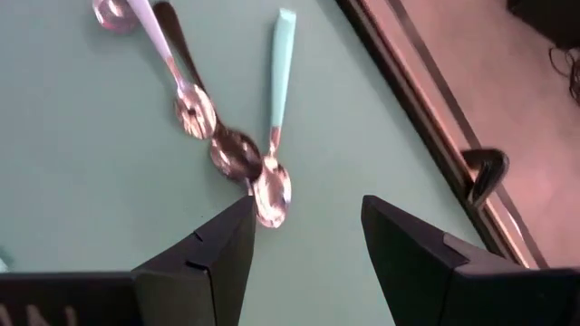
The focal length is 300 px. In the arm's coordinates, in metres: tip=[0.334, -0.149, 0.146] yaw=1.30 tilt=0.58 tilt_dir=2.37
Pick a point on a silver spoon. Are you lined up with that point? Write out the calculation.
Silver spoon: at (273, 185)
Spot straight below the gripper: (246, 207)
Error right in the picture ≈ 0.021 m
Error up in the picture ≈ 0.019 m
Picture right, in the arm's axes = (cos(yaw), sin(yaw)) = (cos(1.30), sin(1.30)) = (0.267, 0.964)
Picture up, in the arm's axes = (-sin(yaw), cos(yaw)) = (-0.964, 0.267)
Move = error right × picture right + error up × picture up = 0.021 × (0.267, 0.964) + 0.019 × (-0.964, 0.267) = (-0.013, 0.025) m
Goal = tip + move = (0.334, -0.149) + (-0.013, 0.025) = (0.321, -0.124) m
Length of the move = √((-0.013)² + 0.025²) = 0.028 m
Lined up (within 0.02 m)? 0.028 ≥ 0.02, so no
